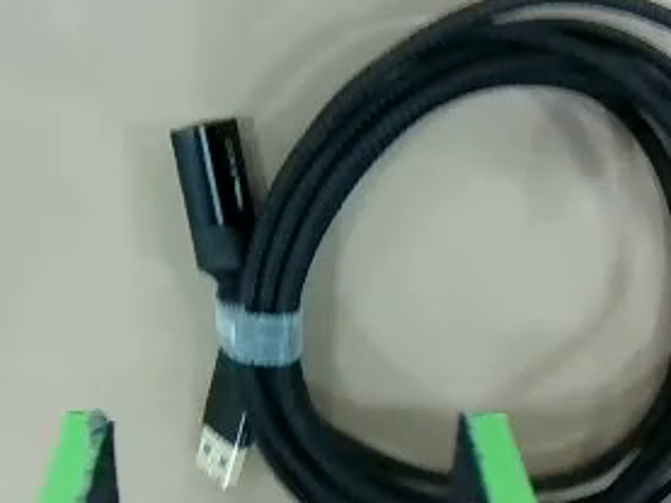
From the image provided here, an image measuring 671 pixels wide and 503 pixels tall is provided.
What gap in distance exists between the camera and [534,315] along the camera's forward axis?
20.5cm

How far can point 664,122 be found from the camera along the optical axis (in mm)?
182

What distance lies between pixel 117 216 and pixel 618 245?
0.384 feet

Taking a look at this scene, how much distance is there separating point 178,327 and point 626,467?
11.8 cm

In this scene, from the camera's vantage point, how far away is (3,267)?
0.193 m

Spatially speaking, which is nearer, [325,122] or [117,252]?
[325,122]

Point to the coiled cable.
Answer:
(524,276)

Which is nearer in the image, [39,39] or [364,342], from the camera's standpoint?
[39,39]

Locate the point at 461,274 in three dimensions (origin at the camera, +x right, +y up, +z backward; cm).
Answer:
(2.9, -0.5, -20.1)

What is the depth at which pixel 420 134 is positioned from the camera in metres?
0.190

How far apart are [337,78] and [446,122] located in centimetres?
2.6

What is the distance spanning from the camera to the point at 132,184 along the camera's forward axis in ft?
0.622

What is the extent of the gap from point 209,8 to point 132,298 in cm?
6.8

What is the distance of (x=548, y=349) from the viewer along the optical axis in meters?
0.208

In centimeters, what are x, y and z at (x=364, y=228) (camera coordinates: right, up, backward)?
(0.7, 0.5, -19.6)

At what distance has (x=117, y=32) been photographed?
0.180 m

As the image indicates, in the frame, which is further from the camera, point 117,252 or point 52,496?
point 117,252

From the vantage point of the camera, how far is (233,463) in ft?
0.678
